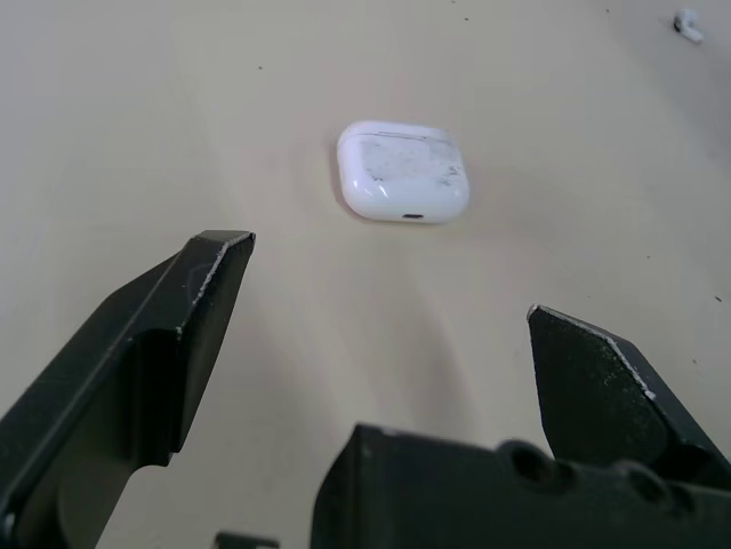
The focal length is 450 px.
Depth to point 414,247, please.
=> roughly 6.3 in
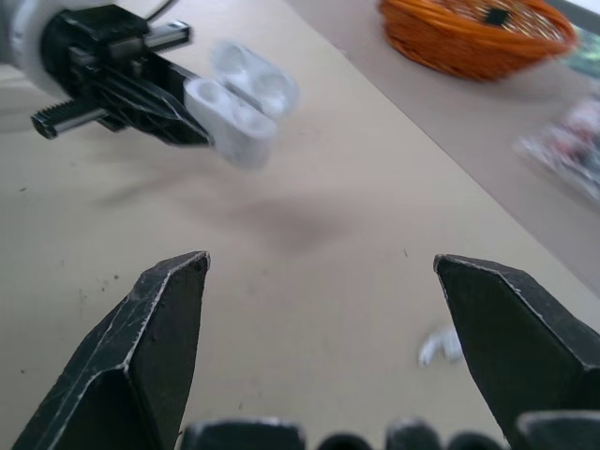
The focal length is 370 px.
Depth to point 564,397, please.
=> roughly 2.4 in
